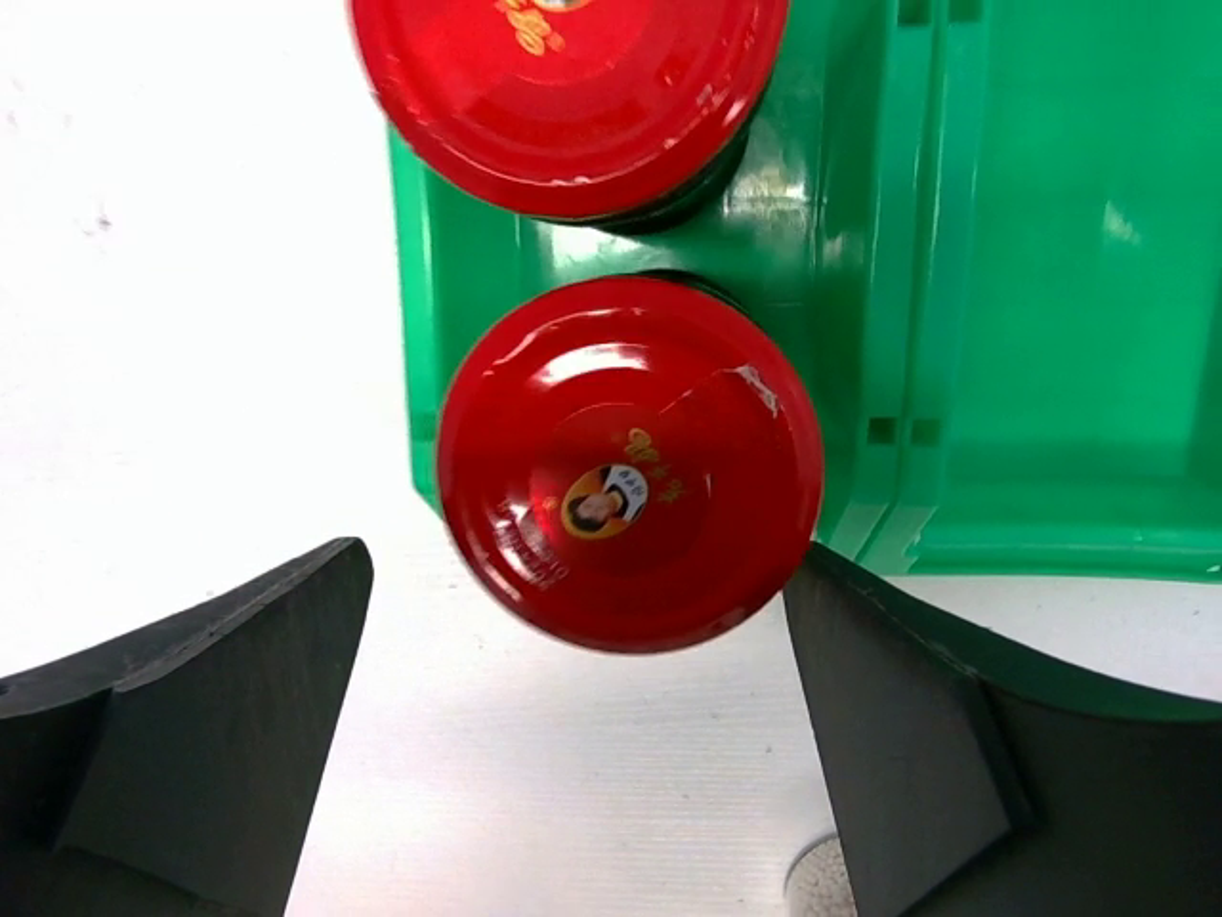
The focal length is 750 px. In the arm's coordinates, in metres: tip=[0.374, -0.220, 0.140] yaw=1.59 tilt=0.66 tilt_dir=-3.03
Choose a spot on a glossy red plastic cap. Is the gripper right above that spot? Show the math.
Glossy red plastic cap: pixel (631, 449)
Where the gripper would land: (576, 554)
Offset right in the image: about 0.011 m
Offset up in the image: about 0.026 m
Image right, in the arm's axes = (cos(yaw), sin(yaw)) = (cos(1.59), sin(1.59)) = (-0.019, 1.000)
Image up, in the arm's axes = (-sin(yaw), cos(yaw)) = (-1.000, -0.019)
Move = offset right * image right + offset up * image up = 0.011 * (-0.019, 1.000) + 0.026 * (-1.000, -0.019) = (-0.026, 0.011) m
Goal = tip + move = (0.374, -0.220) + (-0.026, 0.011) = (0.348, -0.209) m
Distance to move = sqrt((-0.026)^2 + 0.011^2) = 0.028 m
Lined up (within 0.02 m)? 0.028 >= 0.02, so no
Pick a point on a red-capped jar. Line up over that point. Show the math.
Red-capped jar: pixel (592, 113)
Where the gripper would land: (576, 554)
Offset right in the image: about 0.005 m
Offset up in the image: about 0.076 m
Image right, in the arm's axes = (cos(yaw), sin(yaw)) = (cos(1.59), sin(1.59)) = (-0.019, 1.000)
Image up, in the arm's axes = (-sin(yaw), cos(yaw)) = (-1.000, -0.019)
Move = offset right * image right + offset up * image up = 0.005 * (-0.019, 1.000) + 0.076 * (-1.000, -0.019) = (-0.076, 0.004) m
Goal = tip + move = (0.374, -0.220) + (-0.076, 0.004) = (0.298, -0.216) m
Distance to move = sqrt((-0.076)^2 + 0.004^2) = 0.076 m
Lined up to begin with (within 0.02 m)? 0.076 >= 0.02, so no
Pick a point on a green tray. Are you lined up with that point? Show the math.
Green tray: pixel (965, 220)
Where the gripper would land: (576, 554)
Offset right in the image: about 0.081 m
Offset up in the image: about 0.066 m
Image right, in the arm's axes = (cos(yaw), sin(yaw)) = (cos(1.59), sin(1.59)) = (-0.019, 1.000)
Image up, in the arm's axes = (-sin(yaw), cos(yaw)) = (-1.000, -0.019)
Move = offset right * image right + offset up * image up = 0.081 * (-0.019, 1.000) + 0.066 * (-1.000, -0.019) = (-0.068, 0.080) m
Goal = tip + move = (0.374, -0.220) + (-0.068, 0.080) = (0.306, -0.140) m
Distance to move = sqrt((-0.068)^2 + 0.080^2) = 0.105 m
Lined up (within 0.02 m)? 0.105 >= 0.02, so no
